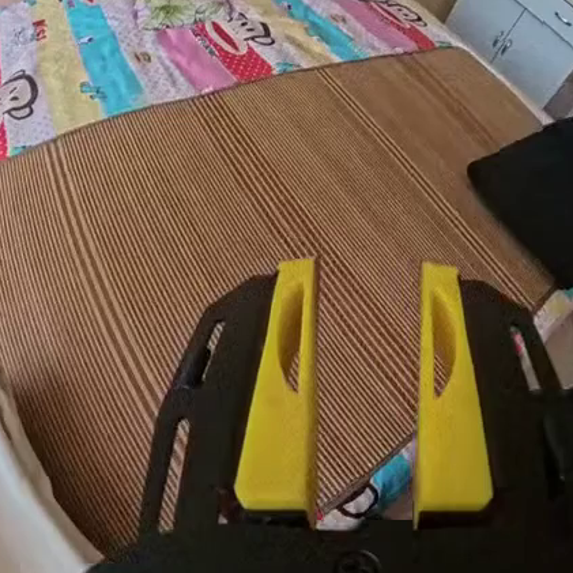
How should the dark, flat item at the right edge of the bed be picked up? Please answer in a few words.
Pinch one edge and lift gently.
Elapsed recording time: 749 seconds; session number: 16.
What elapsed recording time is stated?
The stated elapsed recording time is 749 seconds.
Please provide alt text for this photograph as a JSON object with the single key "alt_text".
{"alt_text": "A gripper held above a bed covered with a striped brown mat, with colourful cartoon-print fabric beyond it."}
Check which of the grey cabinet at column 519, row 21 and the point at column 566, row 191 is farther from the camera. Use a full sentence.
Given the grey cabinet at column 519, row 21 and the point at column 566, row 191, the farther one from the lens is the grey cabinet.
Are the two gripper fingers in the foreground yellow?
Yes, both gripper fingers are yellow.
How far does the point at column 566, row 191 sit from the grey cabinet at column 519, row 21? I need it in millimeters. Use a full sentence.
From the grey cabinet at column 519, row 21 to the point at column 566, row 191 it is 1887 millimeters.
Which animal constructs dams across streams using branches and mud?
The beaver constructs dams across streams using branches and mud.
